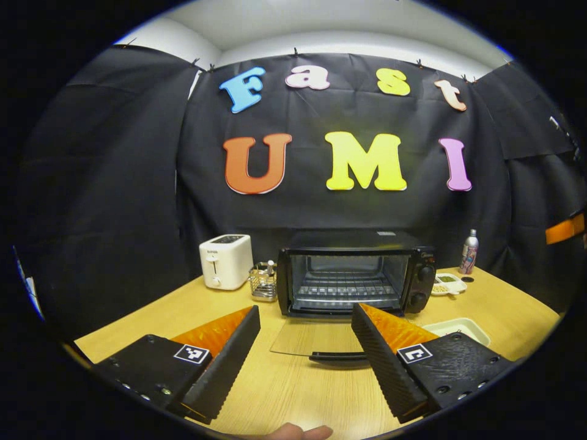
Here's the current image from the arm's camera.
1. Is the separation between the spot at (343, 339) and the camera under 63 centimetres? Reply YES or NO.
YES
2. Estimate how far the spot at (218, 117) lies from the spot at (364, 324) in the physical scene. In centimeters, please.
103.6
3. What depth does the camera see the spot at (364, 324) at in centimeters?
10.7
